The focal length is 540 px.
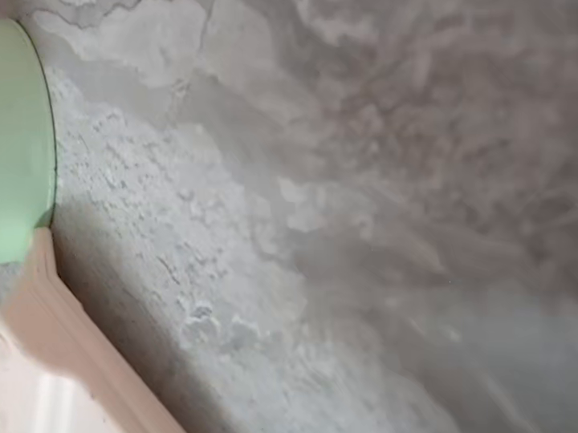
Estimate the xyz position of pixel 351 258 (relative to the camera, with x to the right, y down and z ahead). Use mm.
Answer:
(10, 7, 110)

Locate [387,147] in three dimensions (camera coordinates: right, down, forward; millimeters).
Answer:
(14, -11, 102)

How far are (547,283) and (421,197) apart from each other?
0.062 ft

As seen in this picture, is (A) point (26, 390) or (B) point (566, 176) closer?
(B) point (566, 176)

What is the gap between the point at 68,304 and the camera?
0.16 m

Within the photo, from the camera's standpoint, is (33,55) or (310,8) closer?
(310,8)

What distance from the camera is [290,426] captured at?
127 millimetres

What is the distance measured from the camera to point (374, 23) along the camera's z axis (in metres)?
0.10

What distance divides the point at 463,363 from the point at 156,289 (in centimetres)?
8.5

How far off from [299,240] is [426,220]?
1.03 inches

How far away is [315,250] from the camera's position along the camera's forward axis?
11.5cm

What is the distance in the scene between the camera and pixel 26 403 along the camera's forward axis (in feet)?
0.49

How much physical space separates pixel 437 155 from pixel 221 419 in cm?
8.4

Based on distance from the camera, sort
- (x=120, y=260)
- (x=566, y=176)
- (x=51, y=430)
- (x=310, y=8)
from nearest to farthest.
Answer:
(x=566, y=176) < (x=310, y=8) < (x=51, y=430) < (x=120, y=260)

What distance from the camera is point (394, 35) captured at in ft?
0.32

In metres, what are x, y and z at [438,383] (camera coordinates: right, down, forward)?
(0.021, 0.025, 0.103)

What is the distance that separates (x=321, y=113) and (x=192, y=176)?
4.2 cm

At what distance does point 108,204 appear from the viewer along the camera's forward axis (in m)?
0.17

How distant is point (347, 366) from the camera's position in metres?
0.11

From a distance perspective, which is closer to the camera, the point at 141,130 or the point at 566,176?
the point at 566,176

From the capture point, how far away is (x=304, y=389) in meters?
0.12

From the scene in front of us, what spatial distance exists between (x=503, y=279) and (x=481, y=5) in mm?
36

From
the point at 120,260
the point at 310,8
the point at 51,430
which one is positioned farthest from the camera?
the point at 120,260
